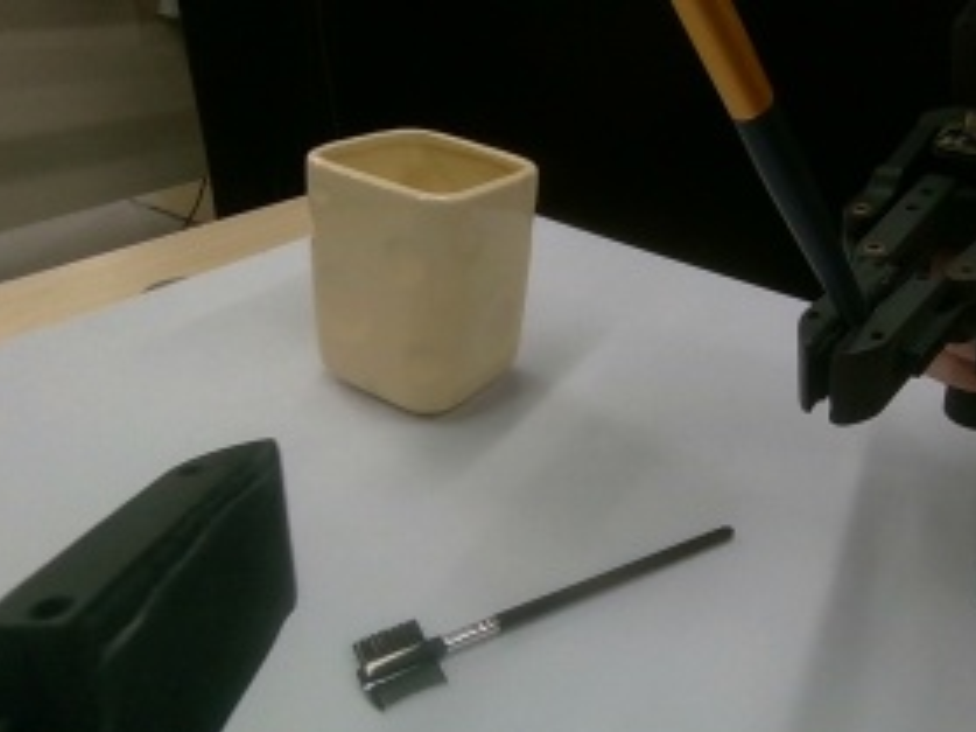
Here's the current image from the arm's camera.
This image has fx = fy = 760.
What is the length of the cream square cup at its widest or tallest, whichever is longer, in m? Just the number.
0.139
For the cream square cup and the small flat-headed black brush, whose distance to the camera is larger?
cream square cup
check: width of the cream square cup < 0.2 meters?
yes
